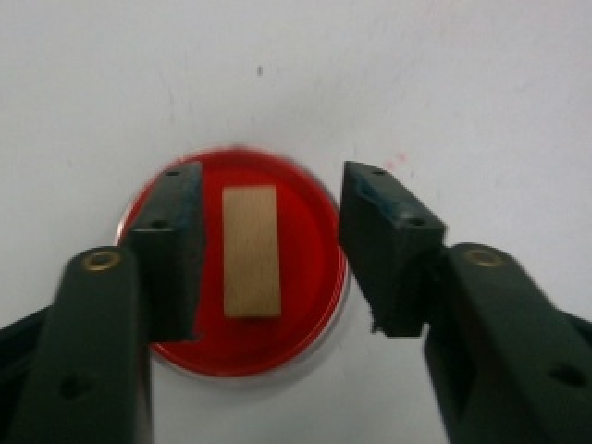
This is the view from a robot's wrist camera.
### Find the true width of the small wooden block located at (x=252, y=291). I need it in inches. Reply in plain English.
The width across the small wooden block located at (x=252, y=291) works out to 0.6 in.

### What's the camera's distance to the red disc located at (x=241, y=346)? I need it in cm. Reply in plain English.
The camera is separated from the red disc located at (x=241, y=346) by 12.5 cm.

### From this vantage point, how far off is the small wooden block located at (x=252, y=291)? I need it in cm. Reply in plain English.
The camera is separated from the small wooden block located at (x=252, y=291) by 12.1 cm.

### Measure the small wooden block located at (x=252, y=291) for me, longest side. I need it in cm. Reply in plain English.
Judging from the image, the small wooden block located at (x=252, y=291) is about 3.9 cm long.

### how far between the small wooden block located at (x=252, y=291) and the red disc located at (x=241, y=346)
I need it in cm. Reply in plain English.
distance from the small wooden block located at (x=252, y=291) to the red disc located at (x=241, y=346) is roughly 1.9 cm

